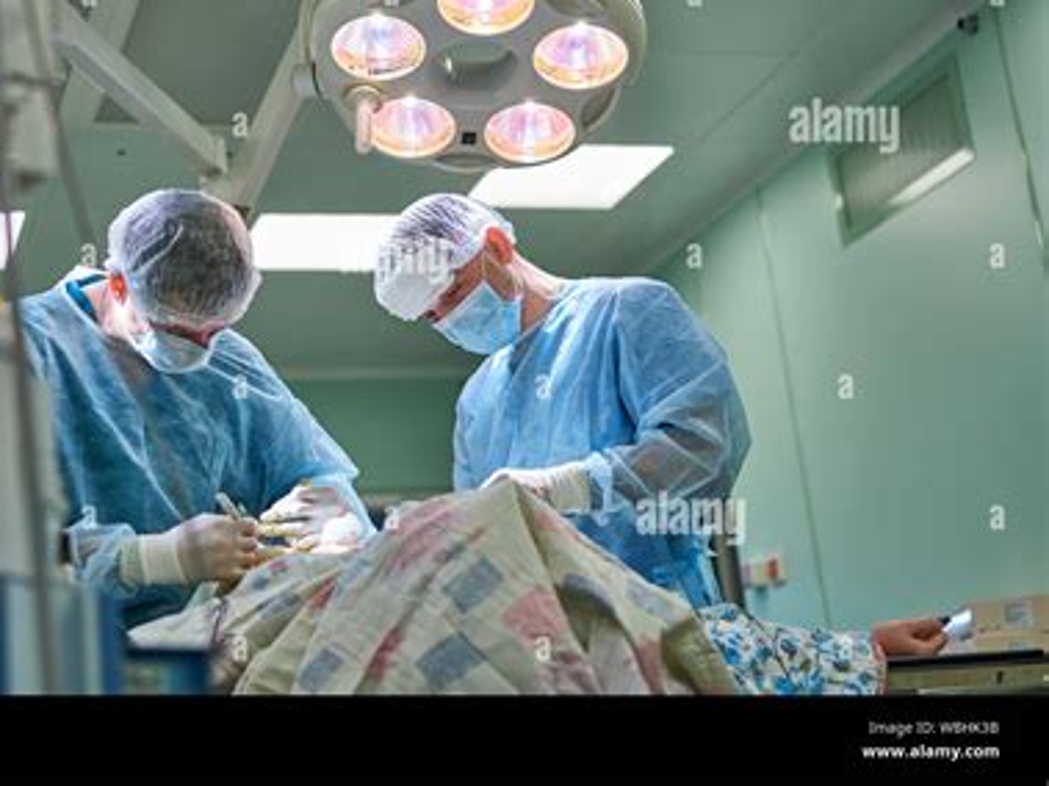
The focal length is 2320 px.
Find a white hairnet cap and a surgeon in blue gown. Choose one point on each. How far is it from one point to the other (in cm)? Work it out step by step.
White hairnet cap: pixel (184, 258), depth ≈ 393.3 cm
Surgeon in blue gown: pixel (178, 413), depth ≈ 396.0 cm
Gap across the image ≈ 26.4 cm
Depth gap = 396.0 - 393.3 = 2.7 cm
Distance = √(gap across the image² + depth gap²) = √(26.4² + 2.7²) = 26.5 cm
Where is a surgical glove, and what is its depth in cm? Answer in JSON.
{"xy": [195, 552], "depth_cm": 338.4}
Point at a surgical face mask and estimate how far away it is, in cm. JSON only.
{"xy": [482, 322], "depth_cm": 437.4}
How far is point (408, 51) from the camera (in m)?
3.838
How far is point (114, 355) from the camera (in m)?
3.923
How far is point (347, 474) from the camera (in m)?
4.001
